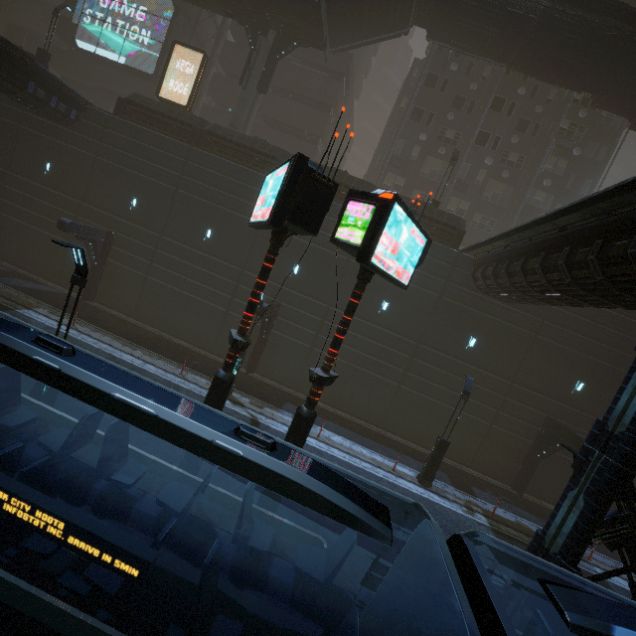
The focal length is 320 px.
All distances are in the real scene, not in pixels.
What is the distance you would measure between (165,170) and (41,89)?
300 inches

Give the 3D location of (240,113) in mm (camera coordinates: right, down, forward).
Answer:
(-5491, -14560, 22672)

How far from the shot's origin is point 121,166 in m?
20.8

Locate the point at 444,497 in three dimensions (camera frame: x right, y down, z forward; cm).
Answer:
(602, 852, 1510)

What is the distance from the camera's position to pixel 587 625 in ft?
10.7

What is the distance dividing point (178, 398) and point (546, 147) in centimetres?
3466

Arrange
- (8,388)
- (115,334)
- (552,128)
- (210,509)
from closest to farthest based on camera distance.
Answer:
(8,388)
(210,509)
(115,334)
(552,128)

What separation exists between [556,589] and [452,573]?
1210 mm

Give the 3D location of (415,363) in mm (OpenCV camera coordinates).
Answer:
(6031, 2786, 19594)

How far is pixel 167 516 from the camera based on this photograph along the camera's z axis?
4562 millimetres

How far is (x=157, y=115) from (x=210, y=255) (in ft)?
31.9

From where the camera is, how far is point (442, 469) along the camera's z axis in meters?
18.0

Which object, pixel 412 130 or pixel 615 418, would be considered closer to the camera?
pixel 615 418

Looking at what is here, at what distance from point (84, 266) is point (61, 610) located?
25.2 feet

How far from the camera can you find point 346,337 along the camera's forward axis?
20.0 m

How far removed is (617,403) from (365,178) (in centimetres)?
3078

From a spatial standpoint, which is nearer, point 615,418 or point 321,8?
point 615,418

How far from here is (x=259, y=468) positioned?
3.48 metres

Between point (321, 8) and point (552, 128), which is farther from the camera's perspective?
point (552, 128)

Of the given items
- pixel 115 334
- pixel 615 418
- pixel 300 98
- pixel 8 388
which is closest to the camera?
pixel 8 388

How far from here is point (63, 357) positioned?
3.83 m

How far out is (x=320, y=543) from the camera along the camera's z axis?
4.88m

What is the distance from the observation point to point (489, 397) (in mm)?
19266
